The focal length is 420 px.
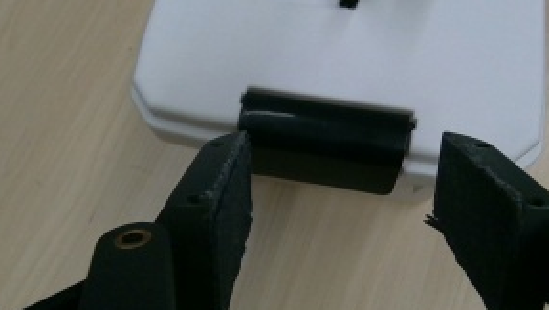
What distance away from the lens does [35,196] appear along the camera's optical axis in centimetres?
33.0

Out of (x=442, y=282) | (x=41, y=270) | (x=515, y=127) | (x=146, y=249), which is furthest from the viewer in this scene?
(x=41, y=270)

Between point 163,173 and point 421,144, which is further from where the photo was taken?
point 163,173

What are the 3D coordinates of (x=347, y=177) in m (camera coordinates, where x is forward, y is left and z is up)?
(0.174, -0.031, -0.009)

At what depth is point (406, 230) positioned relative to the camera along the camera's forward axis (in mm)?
289

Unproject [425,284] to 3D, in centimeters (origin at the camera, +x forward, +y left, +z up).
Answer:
(27.9, -10.3, -8.8)

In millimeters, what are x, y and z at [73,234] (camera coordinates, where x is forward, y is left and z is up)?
(318, 146, -58)

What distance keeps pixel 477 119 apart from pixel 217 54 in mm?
111

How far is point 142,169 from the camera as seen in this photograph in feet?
1.069

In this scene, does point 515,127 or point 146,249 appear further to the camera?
point 515,127

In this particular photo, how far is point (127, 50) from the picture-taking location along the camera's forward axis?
35.8cm

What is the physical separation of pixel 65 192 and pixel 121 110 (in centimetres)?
7.4

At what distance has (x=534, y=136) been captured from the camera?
154mm

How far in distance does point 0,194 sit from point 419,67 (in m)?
0.323

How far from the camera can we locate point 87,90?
35.2 cm

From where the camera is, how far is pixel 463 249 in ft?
0.289

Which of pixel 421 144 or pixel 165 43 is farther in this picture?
pixel 165 43

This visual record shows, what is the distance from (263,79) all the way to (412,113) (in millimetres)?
63

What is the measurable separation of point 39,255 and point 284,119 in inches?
9.62

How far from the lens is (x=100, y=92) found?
1.146 feet

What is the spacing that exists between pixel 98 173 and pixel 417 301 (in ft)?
0.824

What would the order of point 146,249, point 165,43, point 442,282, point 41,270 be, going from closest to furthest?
point 146,249, point 165,43, point 442,282, point 41,270

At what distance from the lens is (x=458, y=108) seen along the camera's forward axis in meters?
0.160
